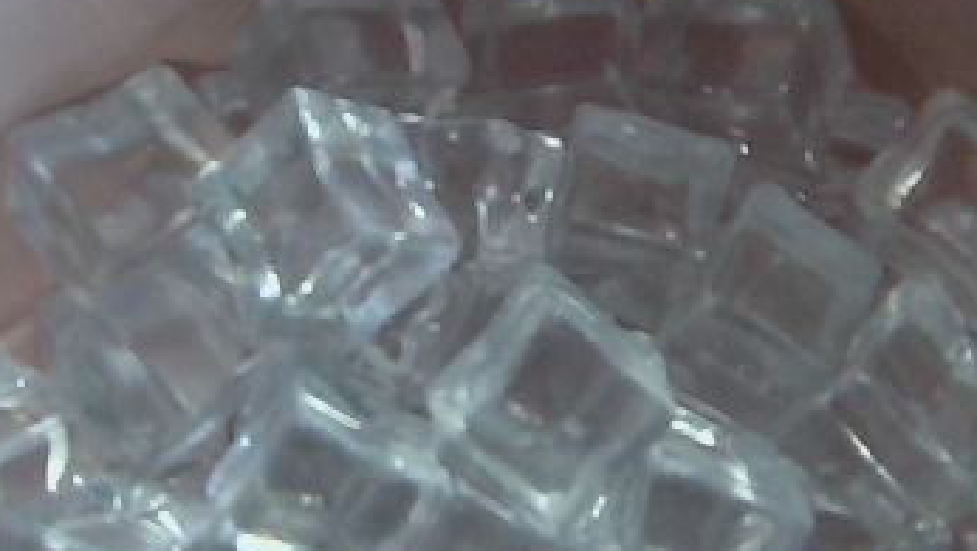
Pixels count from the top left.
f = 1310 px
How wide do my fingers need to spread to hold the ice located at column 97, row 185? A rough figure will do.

3 centimetres

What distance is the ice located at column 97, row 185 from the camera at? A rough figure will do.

17 centimetres

